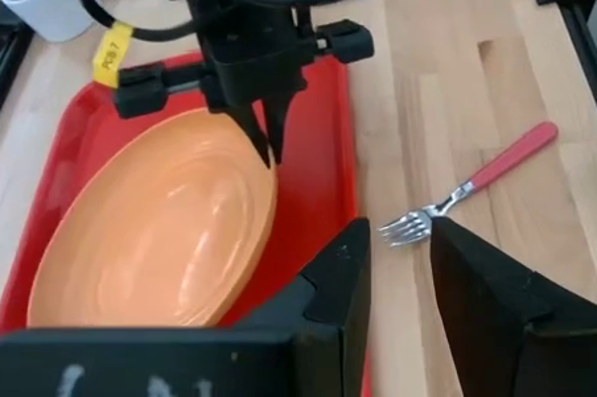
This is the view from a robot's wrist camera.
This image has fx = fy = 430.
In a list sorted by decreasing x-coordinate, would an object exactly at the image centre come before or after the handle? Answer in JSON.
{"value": "after"}
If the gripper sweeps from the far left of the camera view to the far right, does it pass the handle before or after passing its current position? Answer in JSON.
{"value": "after"}
